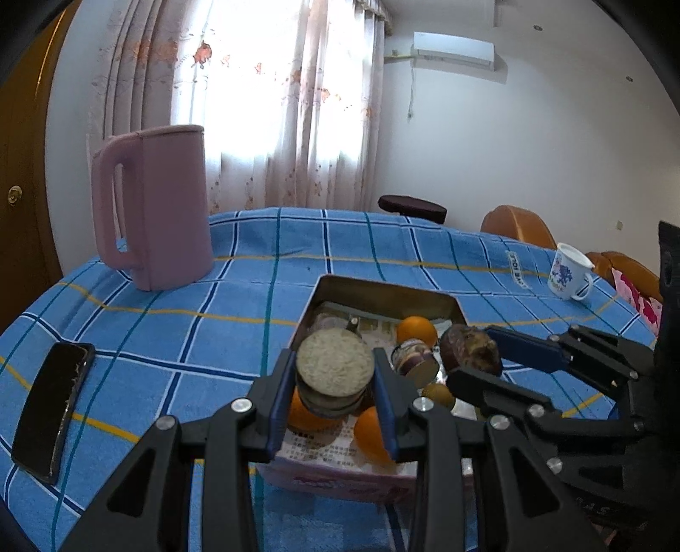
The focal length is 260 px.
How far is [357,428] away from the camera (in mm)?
145

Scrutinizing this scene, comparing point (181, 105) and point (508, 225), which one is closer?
point (181, 105)

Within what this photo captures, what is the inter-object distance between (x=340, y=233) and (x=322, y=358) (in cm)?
34.6

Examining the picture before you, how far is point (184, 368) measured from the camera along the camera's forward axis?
0.628 feet

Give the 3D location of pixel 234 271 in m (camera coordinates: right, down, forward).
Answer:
(-0.141, -0.027, 0.356)

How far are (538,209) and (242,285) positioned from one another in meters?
2.76

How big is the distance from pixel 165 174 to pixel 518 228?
156.0cm

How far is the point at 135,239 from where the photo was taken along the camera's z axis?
0.842 feet

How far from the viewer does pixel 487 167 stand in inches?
77.56

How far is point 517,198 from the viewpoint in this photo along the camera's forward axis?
1943mm

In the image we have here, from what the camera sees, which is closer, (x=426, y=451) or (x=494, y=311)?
(x=426, y=451)

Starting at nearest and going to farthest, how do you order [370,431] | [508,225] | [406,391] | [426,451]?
1. [426,451]
2. [406,391]
3. [370,431]
4. [508,225]

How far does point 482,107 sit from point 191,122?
97.18 inches

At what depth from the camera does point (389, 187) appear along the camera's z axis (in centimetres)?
248.5

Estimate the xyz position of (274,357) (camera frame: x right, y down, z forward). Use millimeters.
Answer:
(-52, 60, 222)

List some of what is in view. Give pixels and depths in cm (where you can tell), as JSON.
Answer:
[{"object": "dark brown round fruit", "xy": [470, 350], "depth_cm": 11.7}, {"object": "pink kettle", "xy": [162, 208], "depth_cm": 25.9}, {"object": "black phone", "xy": [53, 408]}, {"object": "cut purple fruit", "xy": [415, 361], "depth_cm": 19.1}, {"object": "white printed mug", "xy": [568, 272]}, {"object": "rectangular tin box", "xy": [385, 293], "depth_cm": 27.4}]

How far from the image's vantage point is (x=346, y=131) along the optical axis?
1.84 metres

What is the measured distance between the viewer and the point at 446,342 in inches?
5.00
